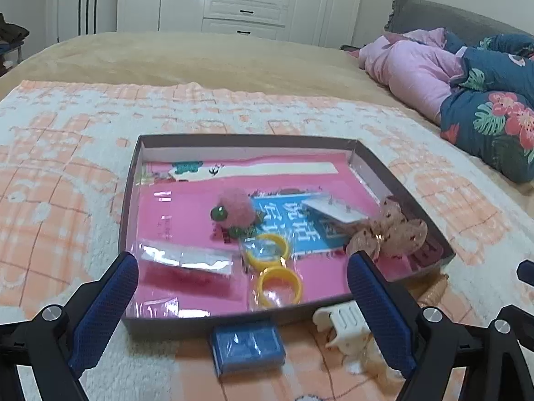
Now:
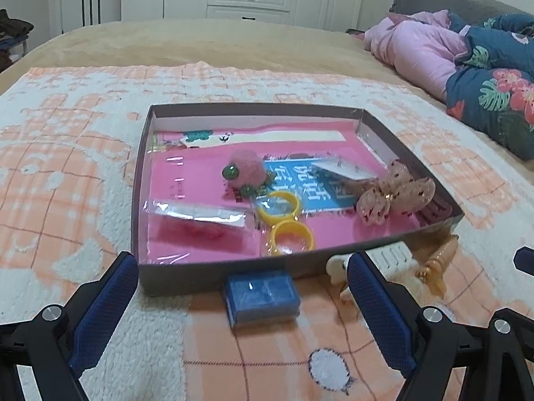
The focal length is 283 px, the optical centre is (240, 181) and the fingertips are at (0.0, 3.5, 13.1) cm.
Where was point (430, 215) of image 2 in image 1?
[421, 255]
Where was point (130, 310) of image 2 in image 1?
[118, 356]
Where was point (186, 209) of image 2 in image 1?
[173, 254]
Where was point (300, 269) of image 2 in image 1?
[286, 318]
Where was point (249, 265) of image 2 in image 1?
[235, 319]
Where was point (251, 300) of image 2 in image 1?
[237, 352]
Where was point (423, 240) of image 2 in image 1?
[413, 283]
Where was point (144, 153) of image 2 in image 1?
[131, 186]
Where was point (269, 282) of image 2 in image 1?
[255, 334]
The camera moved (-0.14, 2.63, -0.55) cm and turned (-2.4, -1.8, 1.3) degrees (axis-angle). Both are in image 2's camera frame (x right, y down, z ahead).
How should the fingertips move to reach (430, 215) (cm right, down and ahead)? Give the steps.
Same point in image 1: (421, 255)
Lens distortion: too large to triangulate
Estimated depth ≈ 23.9 cm
Right of the camera ≈ 19.3 cm
Down from the camera ≈ 3.4 cm
From the fingertips = (right, down, depth) - fingertips = (19.3, 3.4, 23.9) - (0.0, 3.5, 13.1) = (19.3, -0.1, 10.8) cm
Between the fingers? no
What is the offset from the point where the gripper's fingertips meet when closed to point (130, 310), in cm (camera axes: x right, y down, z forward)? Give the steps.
Same point in image 1: (118, 356)
Lens distortion: too large to triangulate
Estimated depth ≈ 16.1 cm
Right of the camera ≈ -7.2 cm
Down from the camera ≈ 8.5 cm
From the fingertips = (right, down, depth) - fingertips = (-7.2, 8.5, 16.1) - (0.0, 3.5, 13.1) = (-7.2, 5.0, 3.0) cm
Between the fingers? no
